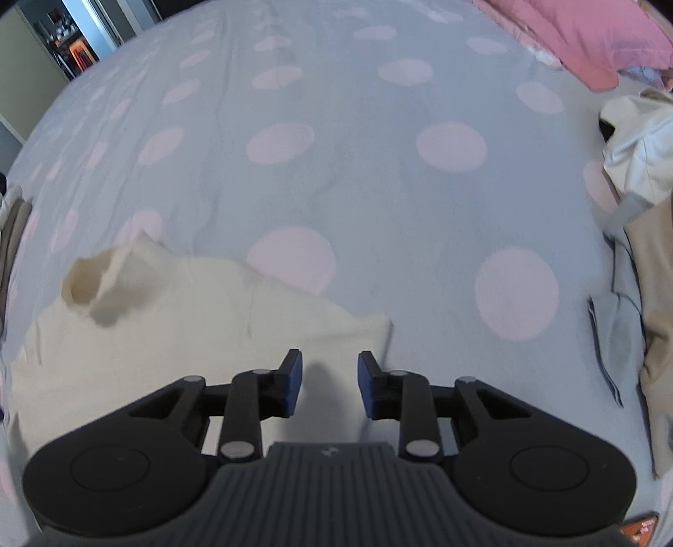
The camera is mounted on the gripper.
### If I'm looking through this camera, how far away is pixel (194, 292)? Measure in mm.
249 millimeters

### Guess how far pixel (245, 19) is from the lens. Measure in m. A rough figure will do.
0.54 meters

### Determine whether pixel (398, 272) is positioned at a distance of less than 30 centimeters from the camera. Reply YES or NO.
YES

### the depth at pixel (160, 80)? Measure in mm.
461 millimeters

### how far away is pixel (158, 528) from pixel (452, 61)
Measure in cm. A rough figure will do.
50 centimeters

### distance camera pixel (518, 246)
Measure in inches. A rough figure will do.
9 inches

